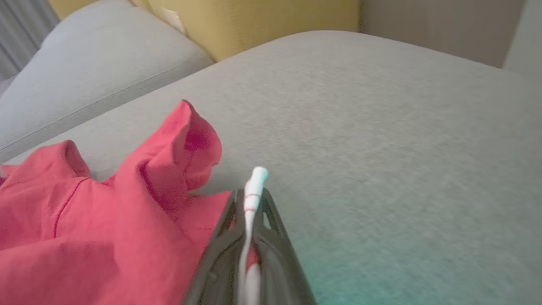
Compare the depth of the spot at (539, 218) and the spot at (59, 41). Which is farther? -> The spot at (59, 41).
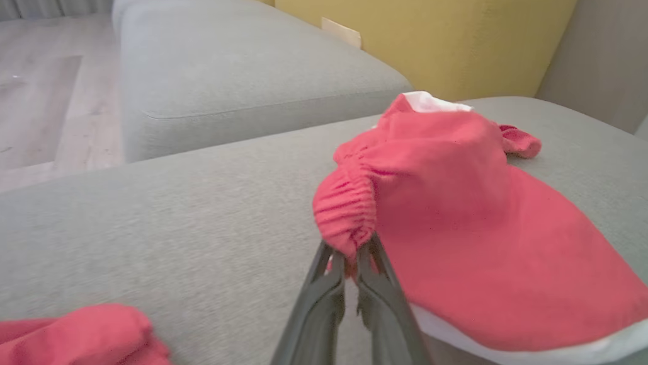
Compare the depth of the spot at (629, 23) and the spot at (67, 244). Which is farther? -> The spot at (629, 23).
